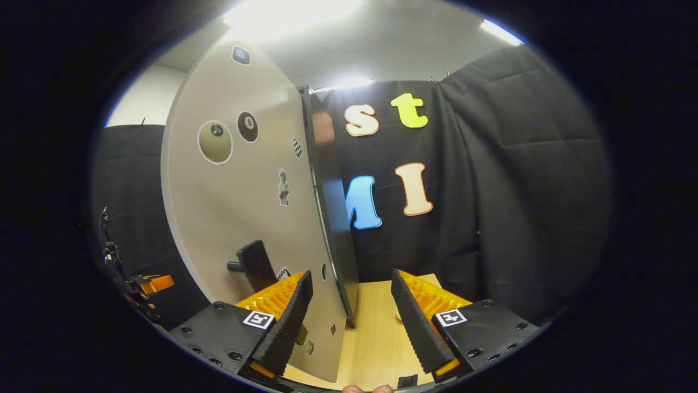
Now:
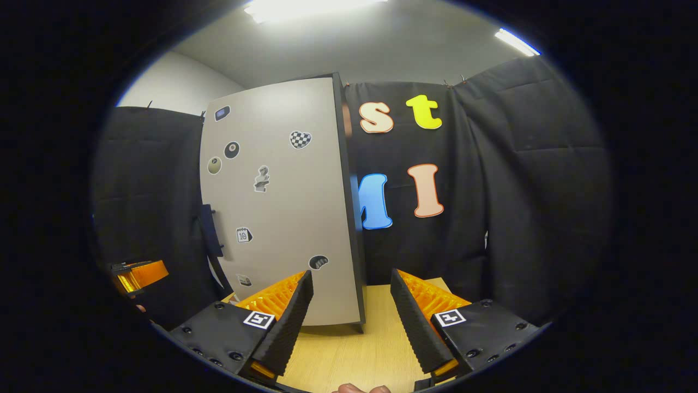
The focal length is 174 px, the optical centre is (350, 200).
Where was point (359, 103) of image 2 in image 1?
[344, 107]
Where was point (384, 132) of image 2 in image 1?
[370, 135]
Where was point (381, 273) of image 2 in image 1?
[372, 270]
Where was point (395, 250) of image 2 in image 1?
[386, 248]
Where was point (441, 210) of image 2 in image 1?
[430, 207]
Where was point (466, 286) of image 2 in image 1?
[459, 282]
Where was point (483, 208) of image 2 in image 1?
[472, 205]
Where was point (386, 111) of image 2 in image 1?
[371, 113]
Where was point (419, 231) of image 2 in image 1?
[409, 229]
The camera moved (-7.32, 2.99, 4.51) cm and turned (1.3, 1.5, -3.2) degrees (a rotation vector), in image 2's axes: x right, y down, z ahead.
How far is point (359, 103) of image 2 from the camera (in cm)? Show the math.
In image 1: (344, 107)
Lens distortion: too large to triangulate
Estimated depth ≈ 83.1 cm
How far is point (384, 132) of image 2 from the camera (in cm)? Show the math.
In image 1: (370, 135)
Lens distortion: too large to triangulate
Estimated depth ≈ 83.2 cm
